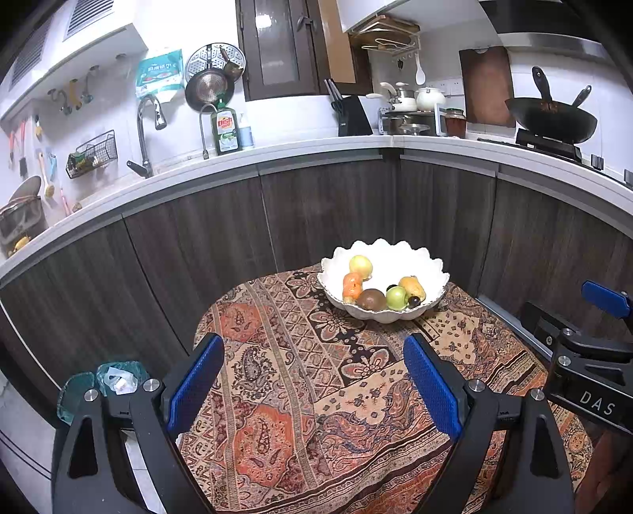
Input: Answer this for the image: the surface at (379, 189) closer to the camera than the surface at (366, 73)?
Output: yes
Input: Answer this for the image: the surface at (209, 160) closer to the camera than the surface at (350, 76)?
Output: yes
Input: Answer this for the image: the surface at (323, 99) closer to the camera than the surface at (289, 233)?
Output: no
